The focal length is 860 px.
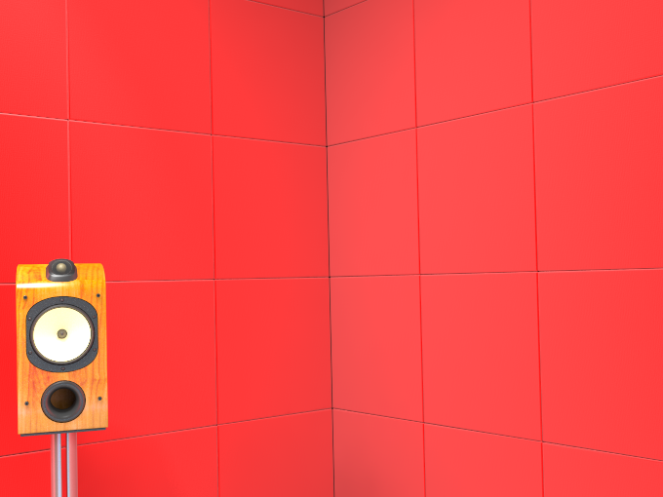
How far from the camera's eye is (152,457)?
283cm

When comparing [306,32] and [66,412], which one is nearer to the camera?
[66,412]

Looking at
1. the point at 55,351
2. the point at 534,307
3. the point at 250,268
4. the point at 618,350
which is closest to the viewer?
the point at 55,351

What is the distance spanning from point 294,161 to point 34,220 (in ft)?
3.24

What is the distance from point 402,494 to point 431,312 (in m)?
0.65

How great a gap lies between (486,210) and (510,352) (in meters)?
0.45

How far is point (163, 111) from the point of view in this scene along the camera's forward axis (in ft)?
9.53

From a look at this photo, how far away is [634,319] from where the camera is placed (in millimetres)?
2259

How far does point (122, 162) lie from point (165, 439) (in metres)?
0.91

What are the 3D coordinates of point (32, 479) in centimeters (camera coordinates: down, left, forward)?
(68, 88, 259)

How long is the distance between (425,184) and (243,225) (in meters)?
0.67

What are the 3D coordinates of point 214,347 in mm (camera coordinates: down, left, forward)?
(340, 398, 2987)

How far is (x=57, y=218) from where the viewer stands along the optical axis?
2673 mm

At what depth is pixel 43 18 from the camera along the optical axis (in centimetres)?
267

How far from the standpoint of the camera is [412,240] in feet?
9.64

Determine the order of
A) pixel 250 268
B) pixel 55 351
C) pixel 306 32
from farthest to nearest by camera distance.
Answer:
pixel 306 32, pixel 250 268, pixel 55 351

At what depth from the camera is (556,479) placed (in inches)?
96.7

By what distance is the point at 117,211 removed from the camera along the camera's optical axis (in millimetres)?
2791

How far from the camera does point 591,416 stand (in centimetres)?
236

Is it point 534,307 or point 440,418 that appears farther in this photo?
point 440,418

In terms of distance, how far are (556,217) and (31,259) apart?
155 cm

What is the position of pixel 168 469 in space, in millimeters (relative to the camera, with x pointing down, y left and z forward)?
(725, 535, 2859)

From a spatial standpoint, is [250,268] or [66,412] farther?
[250,268]
